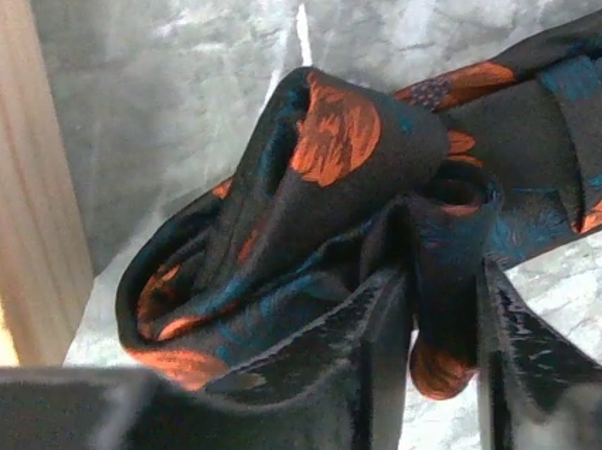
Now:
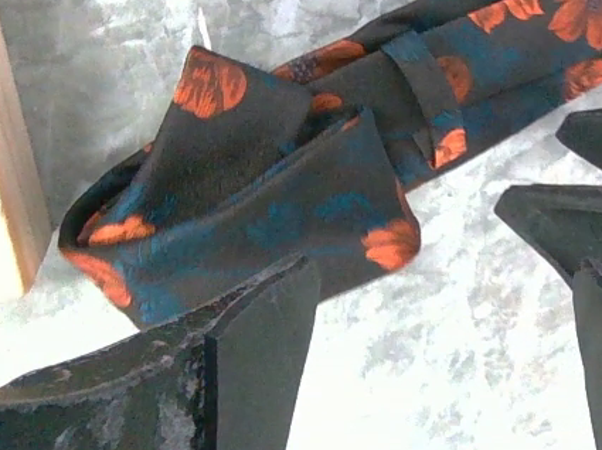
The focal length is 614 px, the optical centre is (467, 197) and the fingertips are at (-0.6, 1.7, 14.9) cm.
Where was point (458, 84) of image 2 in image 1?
out of view
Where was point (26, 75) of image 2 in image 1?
[66, 83]
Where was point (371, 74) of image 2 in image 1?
[519, 109]
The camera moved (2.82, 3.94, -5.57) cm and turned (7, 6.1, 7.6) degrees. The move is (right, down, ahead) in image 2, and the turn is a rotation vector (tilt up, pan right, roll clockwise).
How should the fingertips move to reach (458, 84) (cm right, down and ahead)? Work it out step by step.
In image 1: out of view, so can't triangulate
Depth ≈ 22.5 cm
Right of the camera = (x - centre x) × depth / focal length = (458 - 467) × 22.5 / 614 = -0.3 cm
Down from the camera = (y - centre y) × depth / focal length = (84 - 197) × 22.5 / 614 = -4.1 cm
From the fingertips = (right, down, depth) - fingertips = (-0.3, -4.1, 22.5) - (-0.6, 1.7, 14.9) = (0.3, -5.8, 7.6) cm
Would the fingertips close on that exact spot? no
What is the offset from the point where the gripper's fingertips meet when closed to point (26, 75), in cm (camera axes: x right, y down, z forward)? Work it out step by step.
In image 1: (66, 83)
Lens distortion: small
Without the rotation = (66, 83) rotated by (-7, -6.1, -7.6) degrees = (-37, 215)
Parallax in y = 215 - 75 = 140 px
Pixels from centre = 215 - 197 = 18 px
Depth = (focal length × move down - pixels from centre × move ahead) / parallax = (614 × 3.94 - 18 × (-5.57)) / 140 = (2419.16 - (-100.26)) / 140 = 2519.42 / 140 = 18.0 cm
Right of the camera ≈ -13.1 cm
Down from the camera ≈ -3.6 cm
From the fingertips = (right, down, depth) - fingertips = (-13.1, -3.6, 18.0) - (-0.6, 1.7, 14.9) = (-12.5, -5.3, 3.1) cm
Would the fingertips close on that exact spot? no
